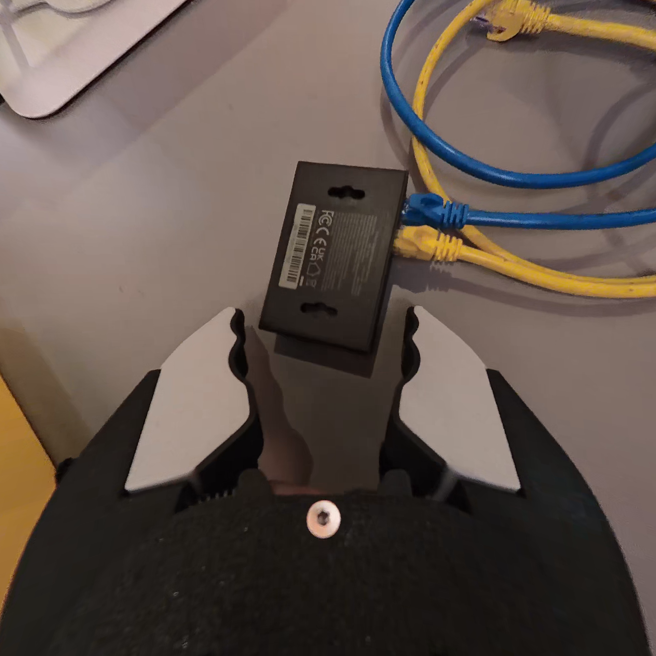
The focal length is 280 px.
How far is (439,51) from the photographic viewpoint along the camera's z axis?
0.145 metres

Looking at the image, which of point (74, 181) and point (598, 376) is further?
point (74, 181)

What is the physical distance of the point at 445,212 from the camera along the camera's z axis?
123mm

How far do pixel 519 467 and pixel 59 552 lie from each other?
0.090m

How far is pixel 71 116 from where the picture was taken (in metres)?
0.197

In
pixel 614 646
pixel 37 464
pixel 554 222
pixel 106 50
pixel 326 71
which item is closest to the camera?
pixel 614 646

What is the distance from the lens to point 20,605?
0.043 m

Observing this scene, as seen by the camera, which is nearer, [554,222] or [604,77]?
[554,222]

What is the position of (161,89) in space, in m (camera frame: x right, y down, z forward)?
(-0.115, -0.165, 0.191)

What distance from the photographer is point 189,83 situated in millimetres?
188

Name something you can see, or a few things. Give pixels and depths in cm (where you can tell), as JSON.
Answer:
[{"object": "loose yellow plug", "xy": [511, 17], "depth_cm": 15.1}, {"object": "black network switch", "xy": [333, 255], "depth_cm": 12.4}, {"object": "yellow ethernet cord", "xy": [426, 245]}, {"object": "grey tabletop", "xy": [149, 220], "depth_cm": 17.4}, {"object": "blue ethernet cord", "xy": [436, 215]}]

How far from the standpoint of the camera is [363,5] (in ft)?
0.591

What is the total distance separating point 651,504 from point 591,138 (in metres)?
0.177

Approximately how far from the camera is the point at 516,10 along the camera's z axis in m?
0.149

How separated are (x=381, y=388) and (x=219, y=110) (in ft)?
0.669

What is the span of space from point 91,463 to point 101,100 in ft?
0.848

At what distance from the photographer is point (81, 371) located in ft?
0.530

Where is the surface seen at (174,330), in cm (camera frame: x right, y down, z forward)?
(-8.8, 0.1, 15.9)
